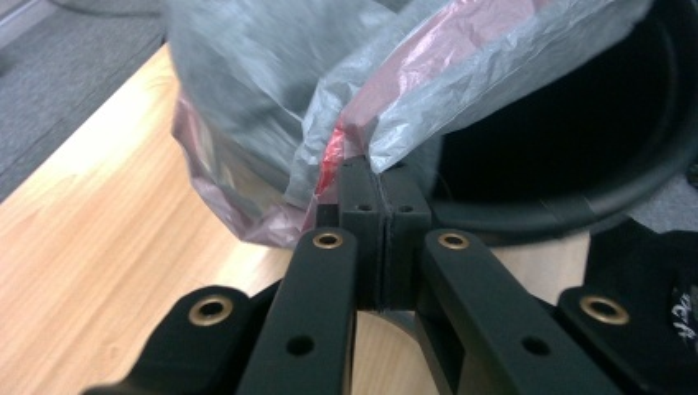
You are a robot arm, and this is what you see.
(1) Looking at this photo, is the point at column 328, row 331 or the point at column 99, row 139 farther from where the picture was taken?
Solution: the point at column 99, row 139
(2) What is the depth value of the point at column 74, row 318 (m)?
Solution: around 0.335 meters
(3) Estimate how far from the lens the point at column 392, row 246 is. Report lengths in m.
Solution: around 0.088 meters
